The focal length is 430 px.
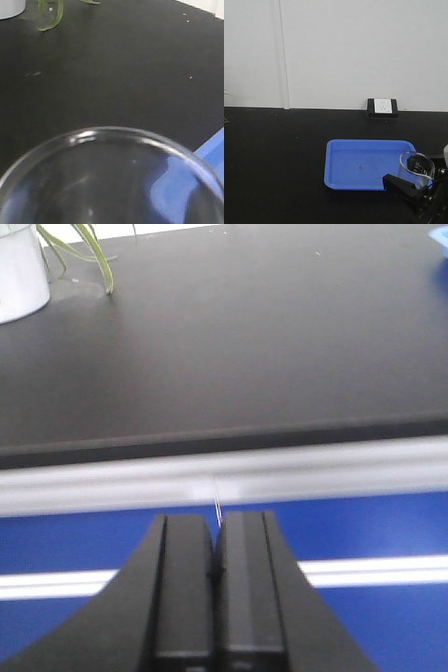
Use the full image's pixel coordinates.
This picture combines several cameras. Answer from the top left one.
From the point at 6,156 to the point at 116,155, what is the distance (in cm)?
50.5

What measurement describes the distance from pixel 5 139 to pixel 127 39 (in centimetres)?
39.3

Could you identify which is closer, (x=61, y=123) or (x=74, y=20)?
(x=61, y=123)

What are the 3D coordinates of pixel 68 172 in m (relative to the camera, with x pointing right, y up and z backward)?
(-0.012, -0.016, -0.116)

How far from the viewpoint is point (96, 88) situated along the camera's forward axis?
0.752 metres

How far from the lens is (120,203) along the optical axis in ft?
0.400

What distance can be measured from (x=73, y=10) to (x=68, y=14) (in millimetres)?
27

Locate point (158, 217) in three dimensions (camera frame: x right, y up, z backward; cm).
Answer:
(1.3, -2.9, -12.1)

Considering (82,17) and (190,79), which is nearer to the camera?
(190,79)

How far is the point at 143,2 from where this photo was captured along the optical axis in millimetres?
1092

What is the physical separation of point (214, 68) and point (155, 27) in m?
0.198

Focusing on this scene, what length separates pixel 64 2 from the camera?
1066mm

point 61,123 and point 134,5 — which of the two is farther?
point 134,5

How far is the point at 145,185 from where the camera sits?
0.120 m

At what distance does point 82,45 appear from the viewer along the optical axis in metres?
0.880

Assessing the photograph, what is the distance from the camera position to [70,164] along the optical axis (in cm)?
11.6

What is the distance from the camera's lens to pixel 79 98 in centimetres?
72.3
